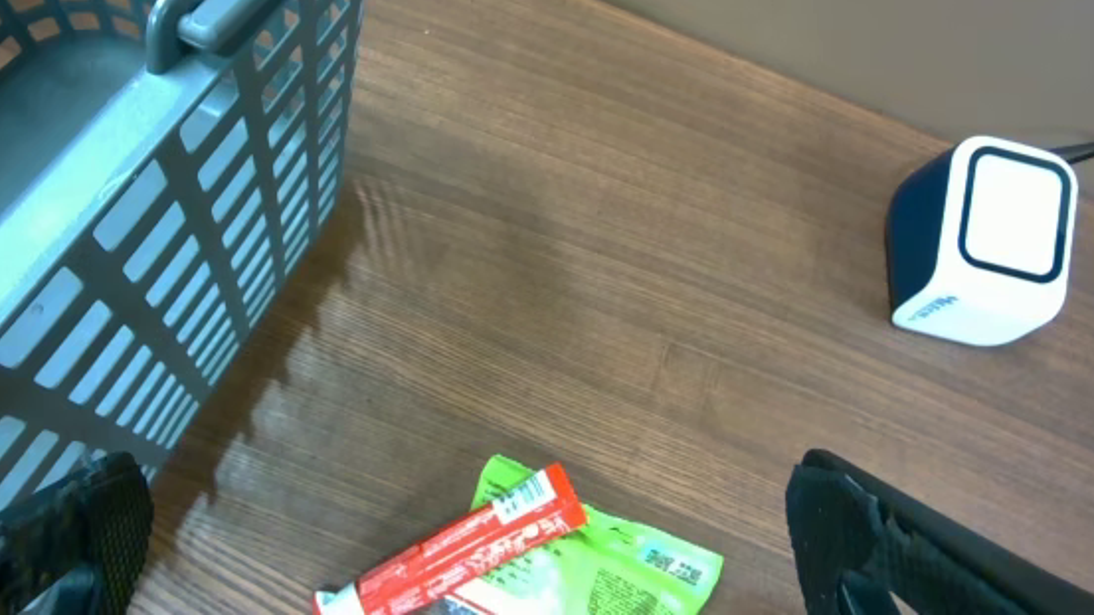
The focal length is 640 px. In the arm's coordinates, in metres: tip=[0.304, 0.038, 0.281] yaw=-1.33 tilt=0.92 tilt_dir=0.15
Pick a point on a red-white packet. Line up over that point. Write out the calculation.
Red-white packet: at (535, 515)
Going straight down, the gripper lands at: (403, 551)
Offset right in the picture ~ 0.067 m
Offset up in the picture ~ 0.018 m
Picture right, in the arm's axes = (cos(yaw), sin(yaw)) = (cos(-1.33), sin(-1.33)) = (0.238, -0.971)
Picture up, in the arm's axes = (-sin(yaw), cos(yaw)) = (0.971, 0.238)
Move = offset right * picture right + offset up * picture up = 0.067 * (0.238, -0.971) + 0.018 * (0.971, 0.238) = (0.033, -0.061) m
Goal = tip + move = (0.304, 0.038) + (0.033, -0.061) = (0.337, -0.023) m
Distance to move = sqrt(0.033**2 + (-0.061)**2) = 0.069 m
Lined up already (within 0.02 m)? 0.069 >= 0.02, so no
